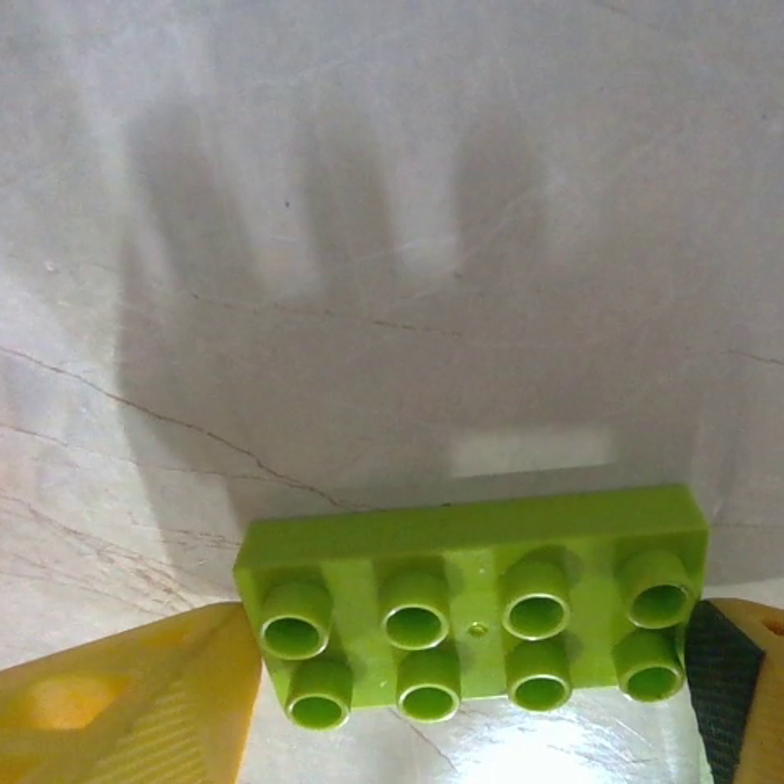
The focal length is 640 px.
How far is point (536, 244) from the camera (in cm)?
7.4
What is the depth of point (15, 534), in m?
0.092
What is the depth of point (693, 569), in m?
0.087
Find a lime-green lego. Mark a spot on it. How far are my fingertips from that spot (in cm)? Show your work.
Where the fingertips would meet: pixel (474, 636), depth ≈ 9.3 cm
Lime-green lego: pixel (531, 600), depth ≈ 8.8 cm
Ahead = object depth − fingertip depth = 8.8 − 9.3 = -0.5 cm
Right of the fingertips ≈ 0.8 cm
Down from the fingertips ≈ -0.7 cm
Distance = √(ahead² + right² + down²) = √((-0.5)² + 0.8² + (-0.7)²) = 1.2 cm
